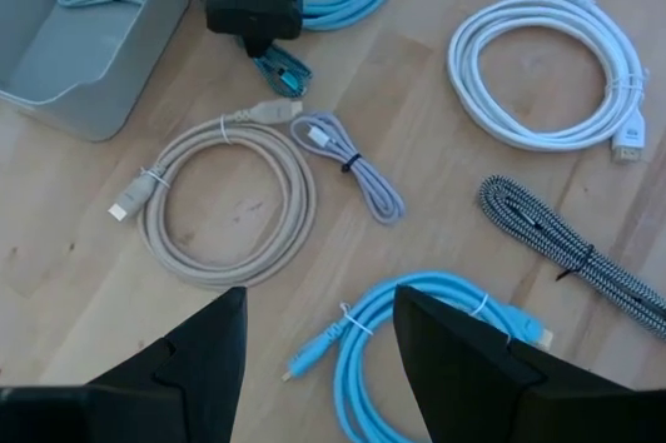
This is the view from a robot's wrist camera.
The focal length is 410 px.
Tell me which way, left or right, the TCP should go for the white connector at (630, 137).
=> right
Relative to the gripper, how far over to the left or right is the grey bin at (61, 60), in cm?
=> left by 21.6 cm
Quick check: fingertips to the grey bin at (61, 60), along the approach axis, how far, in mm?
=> 309 mm
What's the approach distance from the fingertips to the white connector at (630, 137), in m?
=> 0.217 m
